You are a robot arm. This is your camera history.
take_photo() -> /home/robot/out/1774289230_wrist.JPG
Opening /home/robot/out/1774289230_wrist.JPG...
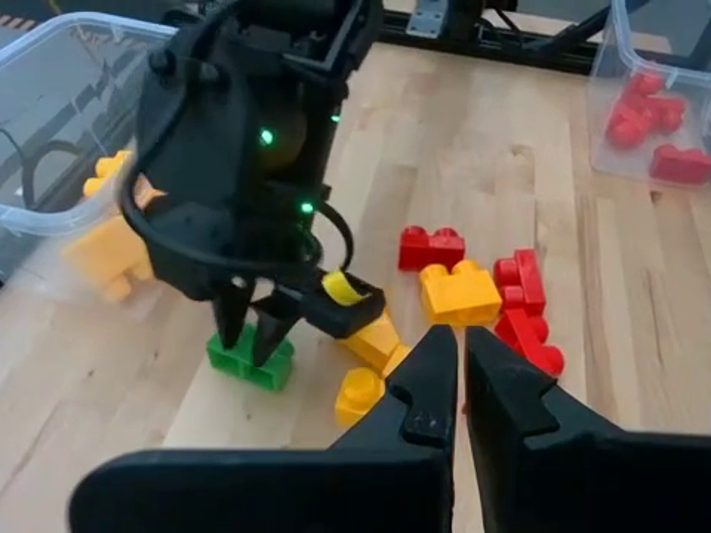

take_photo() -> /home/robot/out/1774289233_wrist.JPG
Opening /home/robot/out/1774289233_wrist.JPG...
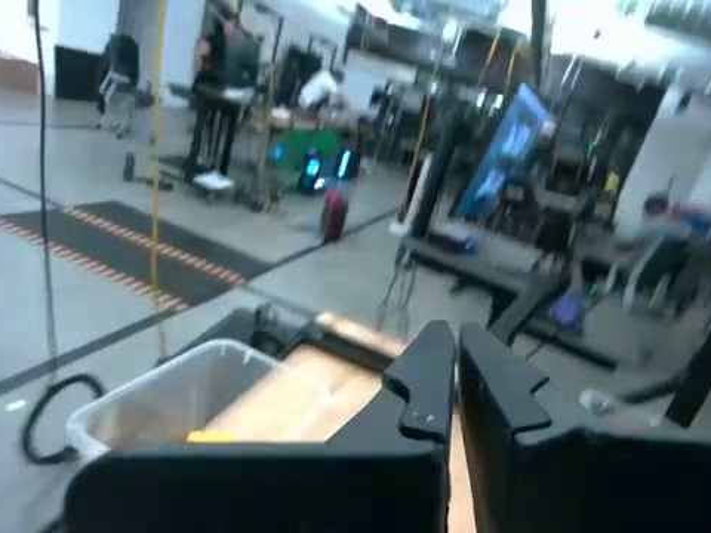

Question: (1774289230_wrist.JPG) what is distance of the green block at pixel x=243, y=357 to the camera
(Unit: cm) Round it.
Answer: The range from the camera to the green block at pixel x=243, y=357 is 38 centimeters.

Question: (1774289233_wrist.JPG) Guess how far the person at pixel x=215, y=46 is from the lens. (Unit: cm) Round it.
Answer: The depth of the person at pixel x=215, y=46 is 436 centimeters.

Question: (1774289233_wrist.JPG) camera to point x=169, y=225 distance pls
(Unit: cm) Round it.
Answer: Point x=169, y=225 has a depth from the camera of 378 centimeters.

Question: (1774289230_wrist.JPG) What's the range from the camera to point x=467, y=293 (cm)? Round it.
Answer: Relative to the camera, point x=467, y=293 sits at a depth of 41 centimeters.

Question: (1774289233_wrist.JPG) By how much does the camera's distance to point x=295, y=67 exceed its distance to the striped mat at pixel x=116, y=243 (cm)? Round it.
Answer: With the striped mat at pixel x=116, y=243 set to zero depth, point x=295, y=67 sits at 167 centimeters.

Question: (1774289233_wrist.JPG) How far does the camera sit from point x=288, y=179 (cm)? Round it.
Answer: Point x=288, y=179 is at a depth of 526 centimeters.

